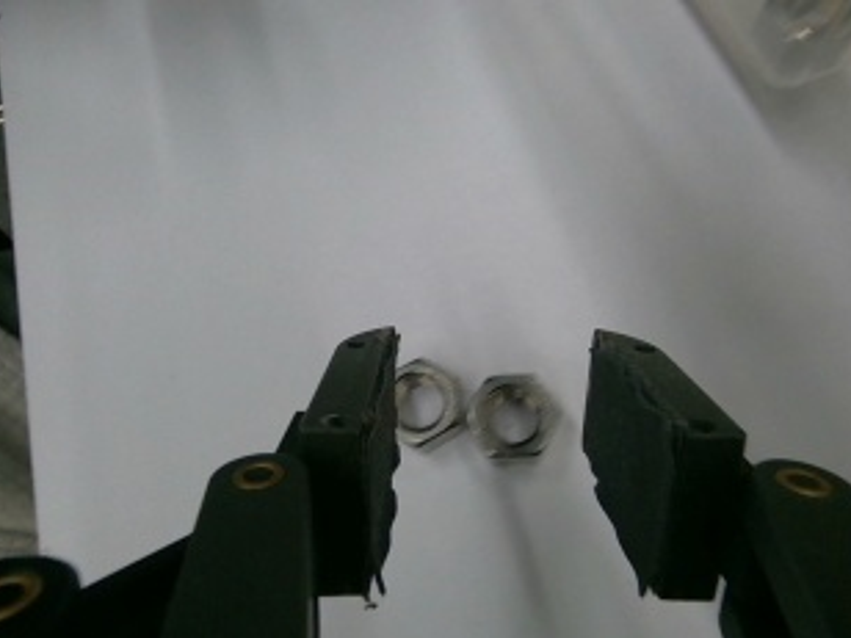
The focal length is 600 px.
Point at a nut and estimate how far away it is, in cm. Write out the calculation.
Position in the image: (512, 393)
Endpoints: (468, 417), (553, 417)
Span in pixels = 553 - 468 = 85 px
Physical span ≈ 2.1 cm
Depth = focal length × physical span / span in pixels = 600 × 2.1 / 85 = 14.8 cm
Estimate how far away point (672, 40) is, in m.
0.188
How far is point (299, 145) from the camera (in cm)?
19.4
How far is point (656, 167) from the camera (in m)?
0.175
